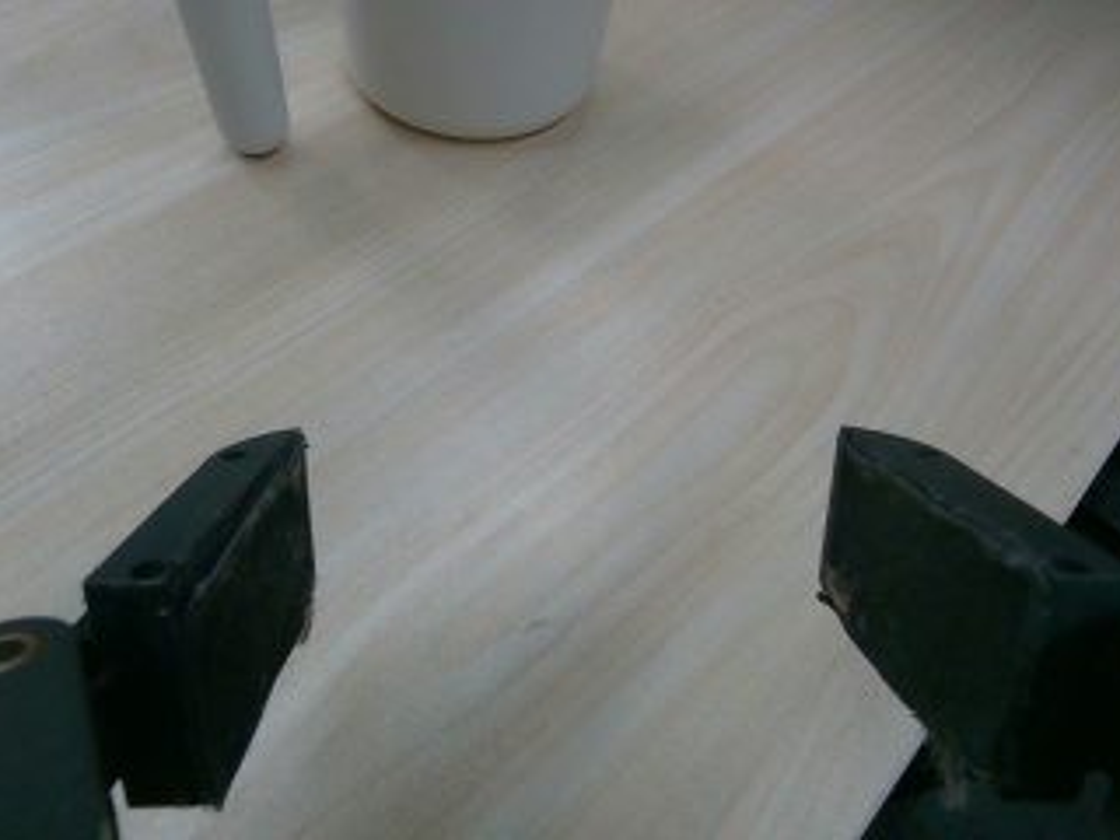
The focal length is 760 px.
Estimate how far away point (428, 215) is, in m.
0.187
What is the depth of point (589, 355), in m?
0.167
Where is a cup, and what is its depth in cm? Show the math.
Position in the image: (477, 68)
Endpoints: (351, 70), (593, 70)
Size in the image = 593 - 351 = 242 px
Real size ~ 6.4 cm
Depth = focal length * real size / size in the image = 760 * 6.4 / 242 = 20.1 cm
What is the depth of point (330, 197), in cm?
18.7
